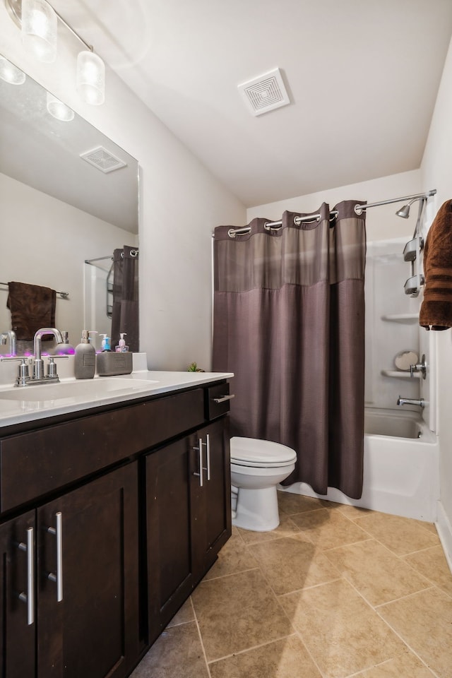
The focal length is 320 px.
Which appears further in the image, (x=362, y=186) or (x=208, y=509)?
(x=362, y=186)

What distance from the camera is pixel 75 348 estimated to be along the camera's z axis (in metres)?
1.33

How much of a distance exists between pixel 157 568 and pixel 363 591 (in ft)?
2.86

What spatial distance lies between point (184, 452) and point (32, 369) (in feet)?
1.97

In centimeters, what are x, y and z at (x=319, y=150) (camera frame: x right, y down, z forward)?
(62, -126, 215)

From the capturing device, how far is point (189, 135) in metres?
2.00

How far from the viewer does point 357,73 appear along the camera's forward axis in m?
1.56

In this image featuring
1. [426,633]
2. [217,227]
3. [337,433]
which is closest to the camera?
[426,633]

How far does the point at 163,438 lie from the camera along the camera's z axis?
39.0 inches

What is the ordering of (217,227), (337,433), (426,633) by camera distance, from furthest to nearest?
(217,227) → (337,433) → (426,633)

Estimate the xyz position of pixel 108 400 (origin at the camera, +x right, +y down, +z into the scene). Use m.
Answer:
(-0.28, 0.15, 0.78)

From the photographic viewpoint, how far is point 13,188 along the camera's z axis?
1.13m

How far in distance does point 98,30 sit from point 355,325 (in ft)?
6.08

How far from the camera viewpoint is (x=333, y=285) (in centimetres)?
203

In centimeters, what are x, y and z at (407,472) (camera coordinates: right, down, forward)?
(102, 75, 181)

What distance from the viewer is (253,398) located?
2.17 meters

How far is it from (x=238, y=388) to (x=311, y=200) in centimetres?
173

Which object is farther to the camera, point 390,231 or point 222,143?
point 390,231

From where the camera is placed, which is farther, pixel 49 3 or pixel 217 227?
pixel 217 227

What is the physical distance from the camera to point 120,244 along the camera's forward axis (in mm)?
1573

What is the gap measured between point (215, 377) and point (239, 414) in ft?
3.26

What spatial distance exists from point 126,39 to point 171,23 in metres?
0.22

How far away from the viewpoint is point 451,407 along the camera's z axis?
145 centimetres
